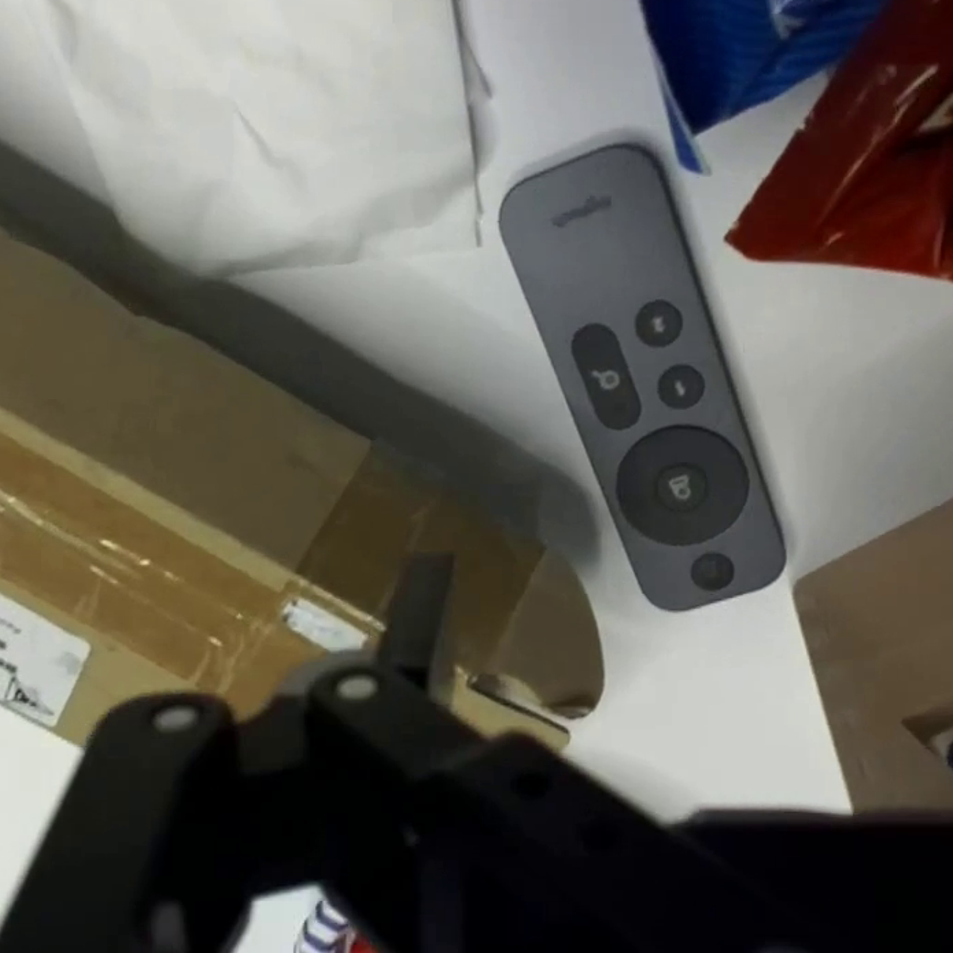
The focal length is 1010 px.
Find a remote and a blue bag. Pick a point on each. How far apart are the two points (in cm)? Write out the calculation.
Remote: at (643, 376), depth ≈ 28.7 cm
Blue bag: at (743, 40), depth ≈ 20.4 cm
Gap in the image plane ≈ 6.1 cm
Depth gap = 28.7 - 20.4 = 8.3 cm
Distance = sqrt(gap in the image plane^2 + depth gap^2) = sqrt(6.1^2 + 8.3^2) = 10.3 cm
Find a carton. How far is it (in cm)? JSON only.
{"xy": [99, 403], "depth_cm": 23.6}
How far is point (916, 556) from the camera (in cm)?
28.9
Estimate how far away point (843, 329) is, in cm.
28.3
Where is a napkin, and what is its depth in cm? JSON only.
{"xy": [292, 115], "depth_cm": 26.7}
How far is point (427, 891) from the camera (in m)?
0.097
